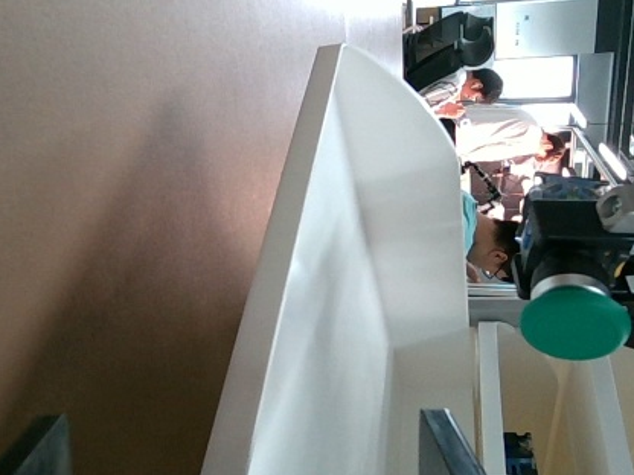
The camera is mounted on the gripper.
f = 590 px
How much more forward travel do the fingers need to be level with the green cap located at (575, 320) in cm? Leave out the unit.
14.9

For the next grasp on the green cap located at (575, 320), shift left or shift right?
right

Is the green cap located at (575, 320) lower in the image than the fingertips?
no

